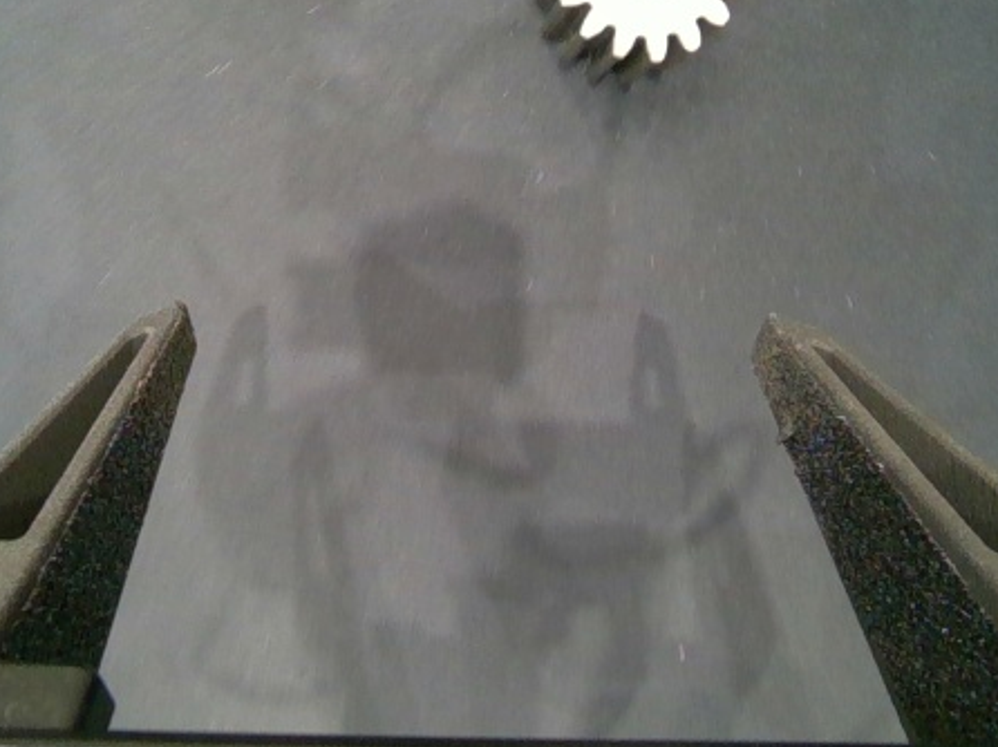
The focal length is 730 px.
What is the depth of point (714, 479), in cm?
20.1
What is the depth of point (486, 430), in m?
0.198
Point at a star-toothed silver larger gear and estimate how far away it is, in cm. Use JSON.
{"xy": [620, 19], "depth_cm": 15.8}
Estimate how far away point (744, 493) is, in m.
0.202
